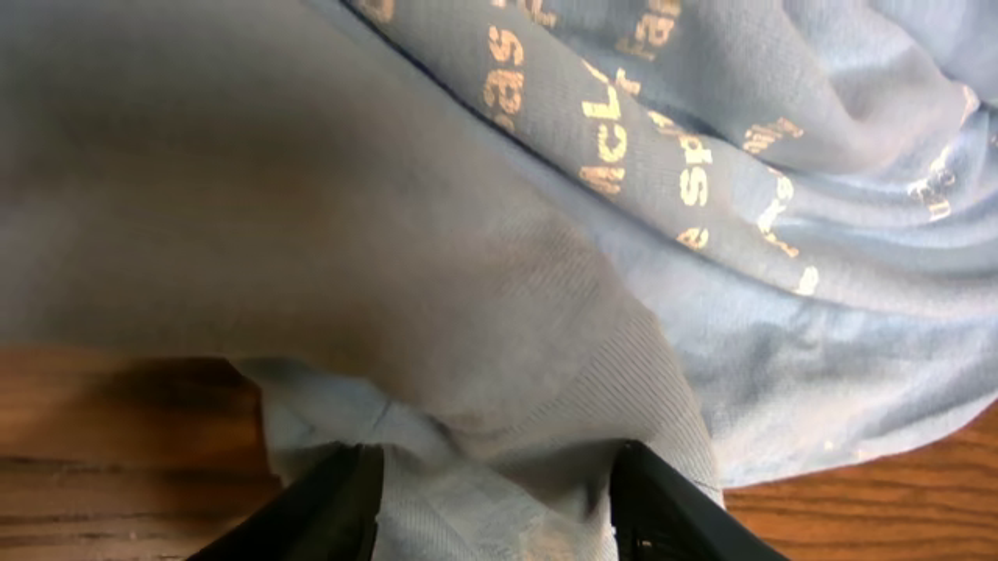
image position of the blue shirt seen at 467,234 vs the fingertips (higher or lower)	higher
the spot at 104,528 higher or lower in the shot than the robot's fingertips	lower
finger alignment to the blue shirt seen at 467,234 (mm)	left 5; up 42
